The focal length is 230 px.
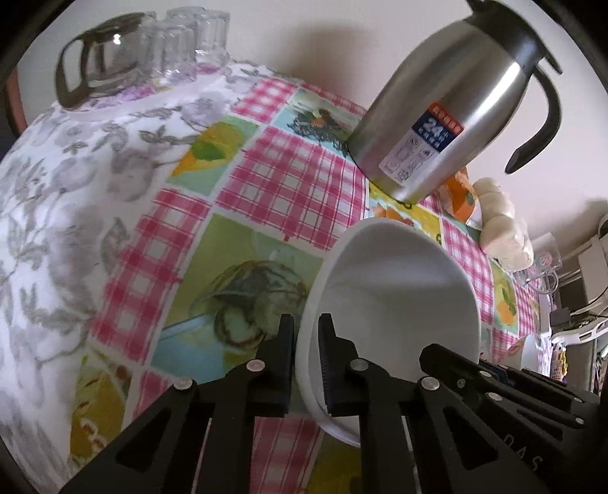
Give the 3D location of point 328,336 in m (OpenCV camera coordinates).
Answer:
(0.011, 0.032, 0.095)

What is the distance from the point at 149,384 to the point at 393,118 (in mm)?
290

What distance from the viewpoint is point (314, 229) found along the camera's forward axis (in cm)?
18.8

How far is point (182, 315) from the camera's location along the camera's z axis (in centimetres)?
13.1

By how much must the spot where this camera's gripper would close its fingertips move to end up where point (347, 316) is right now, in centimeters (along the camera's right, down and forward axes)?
(2.9, 0.1, 1.7)

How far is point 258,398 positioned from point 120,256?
137 millimetres

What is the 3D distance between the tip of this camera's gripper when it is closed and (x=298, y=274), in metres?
0.046

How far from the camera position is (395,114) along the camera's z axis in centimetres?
17.8

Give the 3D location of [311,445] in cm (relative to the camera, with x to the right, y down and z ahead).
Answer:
(0.5, 12.7, 12.4)

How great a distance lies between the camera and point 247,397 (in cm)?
6.2

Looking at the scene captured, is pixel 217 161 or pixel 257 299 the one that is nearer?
pixel 257 299

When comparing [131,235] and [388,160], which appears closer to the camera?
[131,235]

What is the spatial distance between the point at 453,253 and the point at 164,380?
0.321 metres

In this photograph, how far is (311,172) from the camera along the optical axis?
0.211 m

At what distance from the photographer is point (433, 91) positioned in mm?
137

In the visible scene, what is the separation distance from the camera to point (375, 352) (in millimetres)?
148

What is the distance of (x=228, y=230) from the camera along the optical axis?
16.2 cm

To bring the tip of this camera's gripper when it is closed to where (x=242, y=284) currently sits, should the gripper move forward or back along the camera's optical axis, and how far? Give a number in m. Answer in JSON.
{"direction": "forward", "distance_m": 0.022}

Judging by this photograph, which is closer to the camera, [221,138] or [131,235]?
[131,235]

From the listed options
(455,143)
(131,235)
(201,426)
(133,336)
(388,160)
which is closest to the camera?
(201,426)

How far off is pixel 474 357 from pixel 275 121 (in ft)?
0.927

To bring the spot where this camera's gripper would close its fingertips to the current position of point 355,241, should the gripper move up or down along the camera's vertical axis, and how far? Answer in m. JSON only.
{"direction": "up", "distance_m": 0.045}

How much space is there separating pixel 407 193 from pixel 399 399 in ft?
0.755

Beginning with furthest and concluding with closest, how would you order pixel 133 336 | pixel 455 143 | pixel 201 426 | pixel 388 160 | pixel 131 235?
pixel 388 160 > pixel 455 143 > pixel 131 235 > pixel 133 336 > pixel 201 426

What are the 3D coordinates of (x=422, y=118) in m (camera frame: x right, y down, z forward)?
(0.106, -0.127, 0.159)

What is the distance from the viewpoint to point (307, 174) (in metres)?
0.209

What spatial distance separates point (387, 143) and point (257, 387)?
23.1cm
